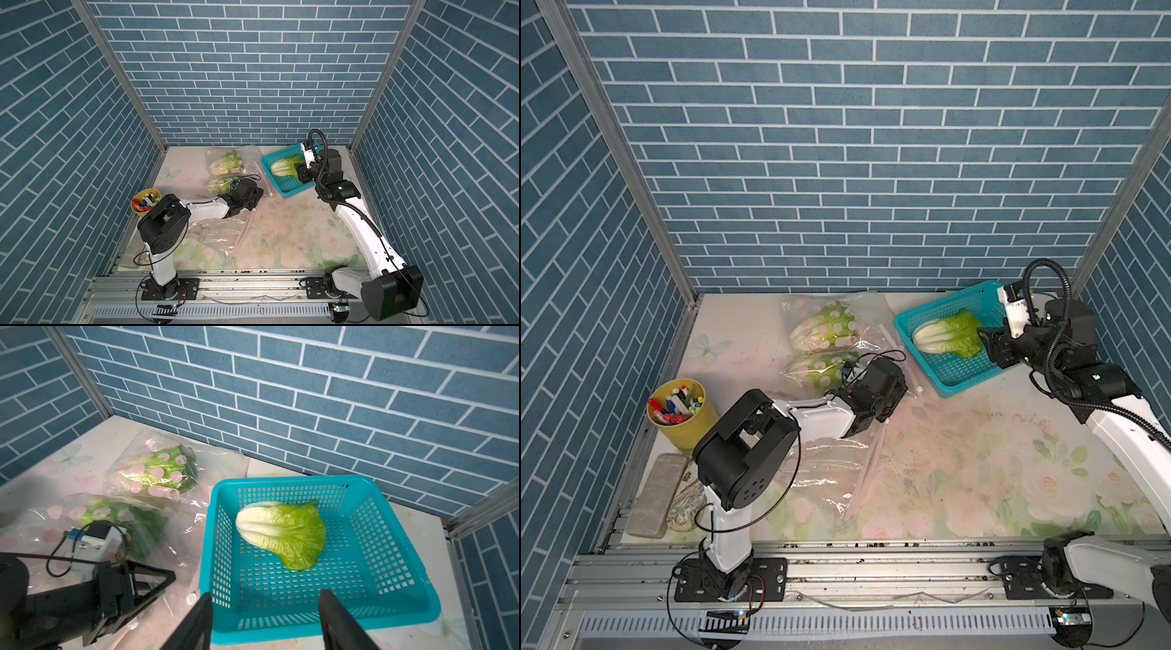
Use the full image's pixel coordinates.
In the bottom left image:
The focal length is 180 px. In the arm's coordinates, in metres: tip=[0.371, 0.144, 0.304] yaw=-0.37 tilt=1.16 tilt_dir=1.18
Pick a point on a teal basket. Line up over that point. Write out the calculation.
Teal basket: pixel (365, 550)
Spot straight below the gripper: (255, 632)
Error right in the picture ≈ 0.235 m
Error up in the picture ≈ 0.146 m
Picture right, in the arm's axes = (cos(yaw), sin(yaw)) = (cos(-0.37), sin(-0.37)) = (0.932, -0.362)
Picture up, in the arm's axes = (-sin(yaw), cos(yaw)) = (0.362, 0.932)
Move = error right * picture right + error up * picture up = 0.235 * (0.932, -0.362) + 0.146 * (0.362, 0.932) = (0.272, 0.051) m
New position = tip + move = (0.371, 0.144) + (0.272, 0.051) = (0.643, 0.195) m
Length of the move = sqrt(0.272^2 + 0.051^2) = 0.277 m
Lined up before the move (within 0.02 m)? 0.277 >= 0.02, so no
